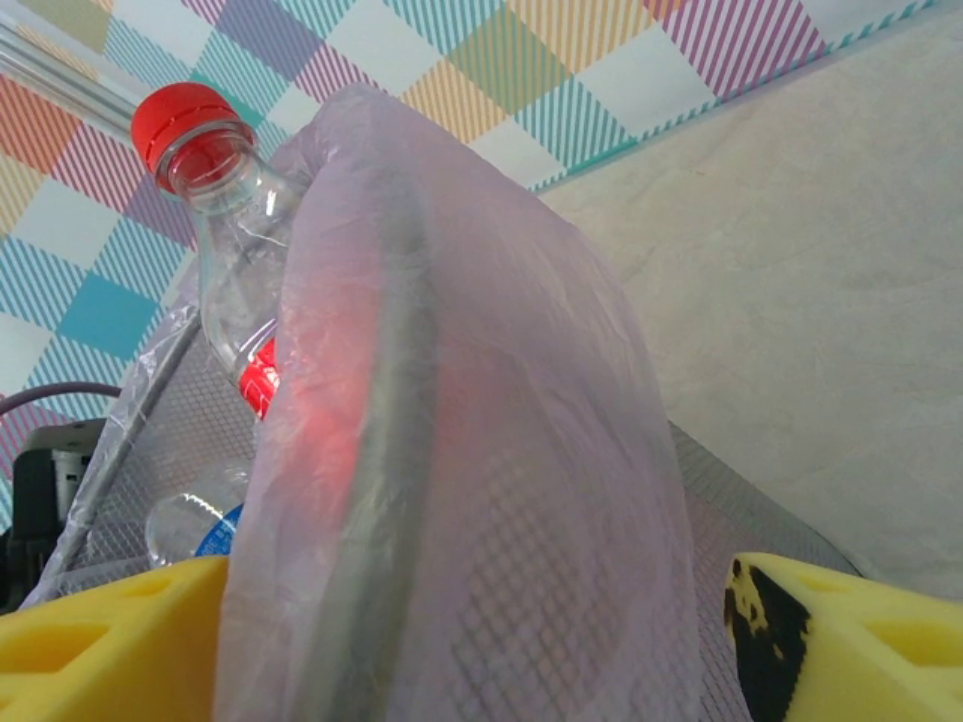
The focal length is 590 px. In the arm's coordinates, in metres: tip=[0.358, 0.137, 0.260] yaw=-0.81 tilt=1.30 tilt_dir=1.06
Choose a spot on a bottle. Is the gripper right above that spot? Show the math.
Bottle: at (191, 142)
Spot straight below the gripper: below the image
Offset right in the image ≈ -0.037 m
Offset up in the image ≈ 0.104 m
Image right, in the arm's axes = (cos(yaw), sin(yaw)) = (cos(-0.81), sin(-0.81)) = (0.689, -0.724)
Image up, in the arm's axes = (-sin(yaw), cos(yaw)) = (0.724, 0.689)
Move = offset right × image right + offset up × image up = -0.037 × (0.689, -0.724) + 0.104 × (0.724, 0.689) = (0.050, 0.098) m
New position = tip + move = (0.358, 0.137) + (0.050, 0.098) = (0.408, 0.235) m
Length of the move = √(0.050² + 0.098²) = 0.110 m
Lined up (within 0.02 m)? 0.110 ≥ 0.02, so no
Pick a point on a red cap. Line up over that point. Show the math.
Red cap: at (175, 109)
Spot straight below the gripper: below the image
Offset right in the image ≈ -0.034 m
Offset up in the image ≈ 0.108 m
Image right, in the arm's axes = (cos(yaw), sin(yaw)) = (cos(-0.81), sin(-0.81)) = (0.689, -0.724)
Image up, in the arm's axes = (-sin(yaw), cos(yaw)) = (0.724, 0.689)
Move = offset right × image right + offset up × image up = -0.034 × (0.689, -0.724) + 0.108 × (0.724, 0.689) = (0.055, 0.099) m
New position = tip + move = (0.358, 0.137) + (0.055, 0.099) = (0.413, 0.236) m
Length of the move = √(0.055² + 0.099²) = 0.113 m
Lined up before moving (within 0.02 m)? 0.113 ≥ 0.02, so no
